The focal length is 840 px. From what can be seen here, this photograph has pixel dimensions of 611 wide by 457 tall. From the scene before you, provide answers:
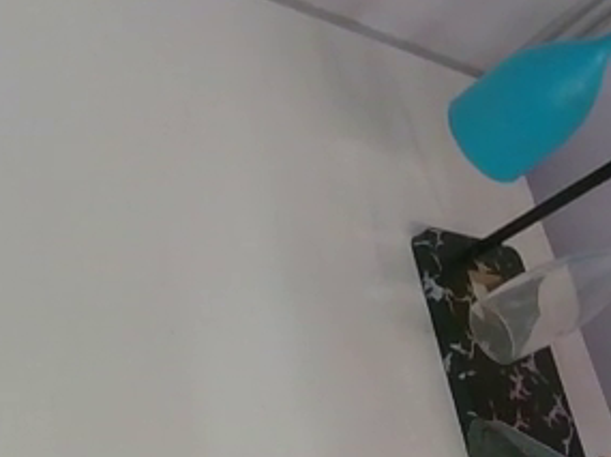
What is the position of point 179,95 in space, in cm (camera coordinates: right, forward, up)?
(-10.2, 67.6, 10.4)

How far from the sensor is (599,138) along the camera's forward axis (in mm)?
1011

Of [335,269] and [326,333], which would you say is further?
[335,269]

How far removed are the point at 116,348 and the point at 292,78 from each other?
359 mm

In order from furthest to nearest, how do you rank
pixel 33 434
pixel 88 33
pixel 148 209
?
pixel 88 33 → pixel 148 209 → pixel 33 434

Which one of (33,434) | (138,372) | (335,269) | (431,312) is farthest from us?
(431,312)

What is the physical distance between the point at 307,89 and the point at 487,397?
32.2cm

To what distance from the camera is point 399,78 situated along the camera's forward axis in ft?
3.002

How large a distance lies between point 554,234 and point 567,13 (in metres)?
0.252

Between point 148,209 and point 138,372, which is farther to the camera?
point 148,209

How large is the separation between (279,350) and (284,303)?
0.137 feet

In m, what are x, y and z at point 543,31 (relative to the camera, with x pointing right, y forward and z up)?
(0.274, 1.037, 0.225)

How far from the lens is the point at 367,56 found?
89.3 centimetres

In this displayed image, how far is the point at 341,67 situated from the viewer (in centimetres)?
85.3

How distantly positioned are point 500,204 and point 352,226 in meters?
0.248

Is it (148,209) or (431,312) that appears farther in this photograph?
(431,312)

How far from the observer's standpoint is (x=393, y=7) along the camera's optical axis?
0.937m

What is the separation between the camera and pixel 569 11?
102.0 cm

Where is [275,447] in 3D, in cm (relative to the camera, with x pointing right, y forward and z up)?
(-2.1, 55.9, -15.0)

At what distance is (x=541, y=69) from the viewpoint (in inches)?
24.58

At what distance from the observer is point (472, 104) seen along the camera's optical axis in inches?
25.92

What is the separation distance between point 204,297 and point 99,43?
216 mm

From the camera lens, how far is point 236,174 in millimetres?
674
